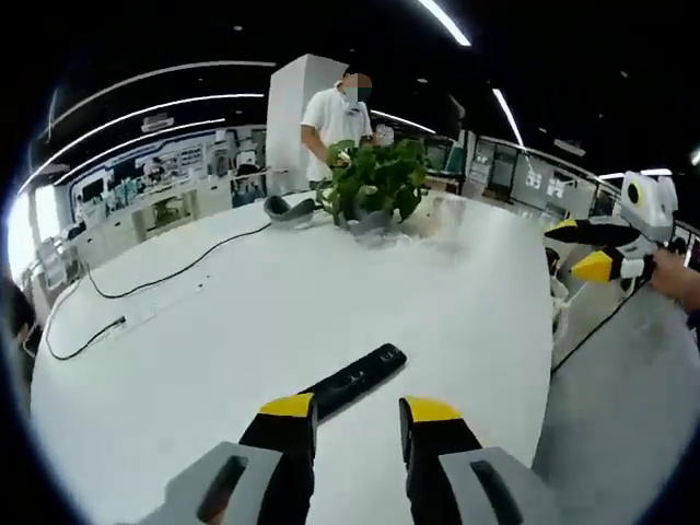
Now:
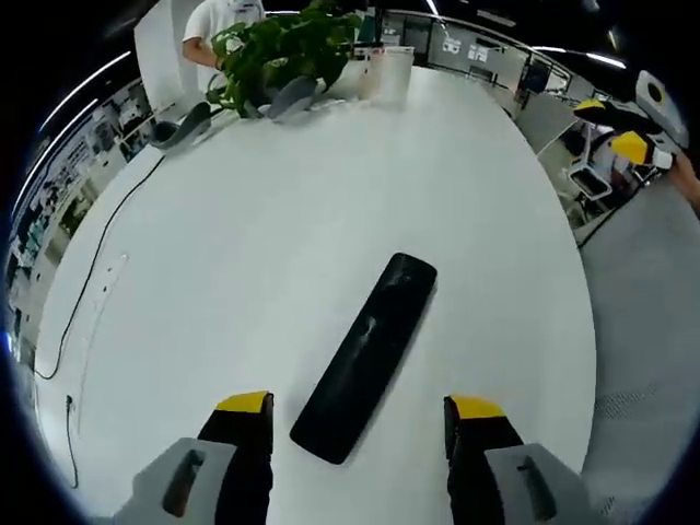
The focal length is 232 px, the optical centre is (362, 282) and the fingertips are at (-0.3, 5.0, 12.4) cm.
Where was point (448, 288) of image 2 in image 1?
[415, 371]
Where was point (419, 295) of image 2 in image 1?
[390, 365]
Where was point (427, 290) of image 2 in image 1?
[394, 368]
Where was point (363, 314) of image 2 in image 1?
[348, 370]
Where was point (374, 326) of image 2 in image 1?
[358, 378]
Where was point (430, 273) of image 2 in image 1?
[401, 359]
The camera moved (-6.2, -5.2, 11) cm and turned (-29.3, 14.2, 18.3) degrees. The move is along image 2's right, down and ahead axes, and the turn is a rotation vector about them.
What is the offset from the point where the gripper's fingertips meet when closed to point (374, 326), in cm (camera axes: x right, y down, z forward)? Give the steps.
Same point in image 1: (358, 378)
Lens distortion: too large to triangulate
Depth ≈ 14.3 cm
Right of the camera = (x − centre x) × depth ÷ focal length = (374 − 362) × 14.3 ÷ 232 = 0.7 cm
Down from the camera = (y − centre y) × depth ÷ focal length = (326 − 282) × 14.3 ÷ 232 = 2.7 cm
Offset = (right, down, depth) − fingertips = (0.7, 2.7, 14.3) − (-0.3, 5.0, 12.4) = (1.0, -2.3, 1.9) cm
If I closed now, would that point be between the fingertips? no
